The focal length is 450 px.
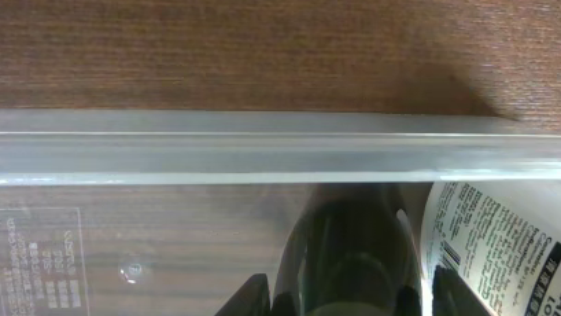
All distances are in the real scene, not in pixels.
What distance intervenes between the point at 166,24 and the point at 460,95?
0.109 meters

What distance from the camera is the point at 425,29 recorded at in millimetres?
155

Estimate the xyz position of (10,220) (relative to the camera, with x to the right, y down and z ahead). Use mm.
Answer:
(-96, 22, 172)

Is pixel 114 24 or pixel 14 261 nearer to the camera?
pixel 114 24

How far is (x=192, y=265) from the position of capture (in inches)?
6.97

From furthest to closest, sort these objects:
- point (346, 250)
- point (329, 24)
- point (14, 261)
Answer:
point (14, 261) → point (329, 24) → point (346, 250)

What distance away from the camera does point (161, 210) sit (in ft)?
0.562

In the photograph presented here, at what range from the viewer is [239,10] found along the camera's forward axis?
15.4 centimetres

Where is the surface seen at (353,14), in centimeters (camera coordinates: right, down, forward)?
(2.6, -5.1, 15.4)

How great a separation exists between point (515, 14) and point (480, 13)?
0.53 inches

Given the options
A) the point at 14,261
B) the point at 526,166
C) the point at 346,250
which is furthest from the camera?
the point at 14,261

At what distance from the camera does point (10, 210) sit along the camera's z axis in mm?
171

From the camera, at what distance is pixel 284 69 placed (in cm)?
15.9

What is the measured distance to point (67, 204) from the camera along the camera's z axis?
17.1 centimetres

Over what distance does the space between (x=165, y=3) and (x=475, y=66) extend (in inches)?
4.46

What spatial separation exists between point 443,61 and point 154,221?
0.402 feet

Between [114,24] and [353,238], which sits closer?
[353,238]

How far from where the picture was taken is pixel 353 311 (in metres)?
0.077

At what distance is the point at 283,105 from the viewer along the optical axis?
0.162 metres

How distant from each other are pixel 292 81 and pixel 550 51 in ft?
0.325

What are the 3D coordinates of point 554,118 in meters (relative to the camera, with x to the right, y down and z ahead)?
(0.108, -0.015, 0.162)

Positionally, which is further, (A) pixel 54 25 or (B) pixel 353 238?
(A) pixel 54 25

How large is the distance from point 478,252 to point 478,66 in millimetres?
74
